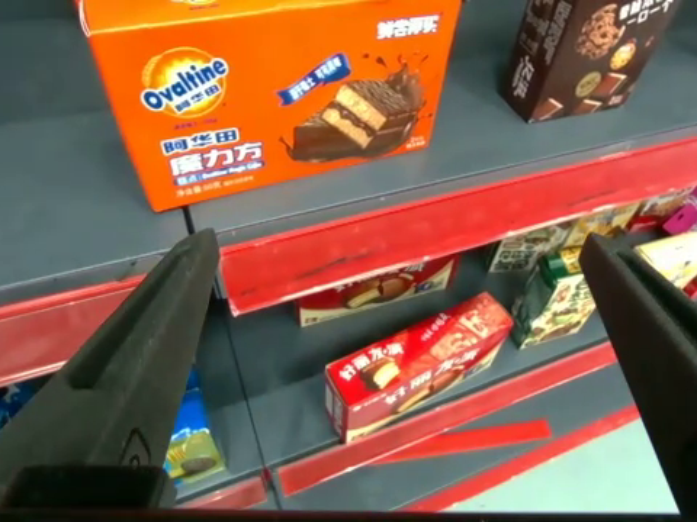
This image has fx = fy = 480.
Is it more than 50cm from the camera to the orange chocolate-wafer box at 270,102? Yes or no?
No
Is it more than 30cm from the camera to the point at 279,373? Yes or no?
Yes
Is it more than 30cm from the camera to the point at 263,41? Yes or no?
No
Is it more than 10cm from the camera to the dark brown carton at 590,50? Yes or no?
Yes
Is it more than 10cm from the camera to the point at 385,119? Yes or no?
Yes
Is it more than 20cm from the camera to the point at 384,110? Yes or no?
Yes
